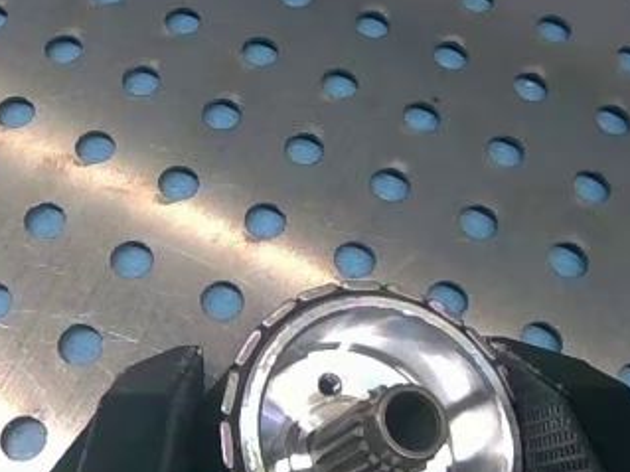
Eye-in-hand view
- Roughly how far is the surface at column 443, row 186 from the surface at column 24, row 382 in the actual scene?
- approximately 8 cm
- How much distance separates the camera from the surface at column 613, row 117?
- approximately 15 cm
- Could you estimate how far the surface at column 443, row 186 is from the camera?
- approximately 14 cm
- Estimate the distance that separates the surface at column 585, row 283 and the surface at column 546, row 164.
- approximately 2 cm
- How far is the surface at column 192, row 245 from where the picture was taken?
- approximately 12 cm
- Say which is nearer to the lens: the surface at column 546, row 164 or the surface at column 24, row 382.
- the surface at column 24, row 382
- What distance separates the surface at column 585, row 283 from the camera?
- approximately 13 cm
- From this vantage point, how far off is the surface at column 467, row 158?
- approximately 14 cm
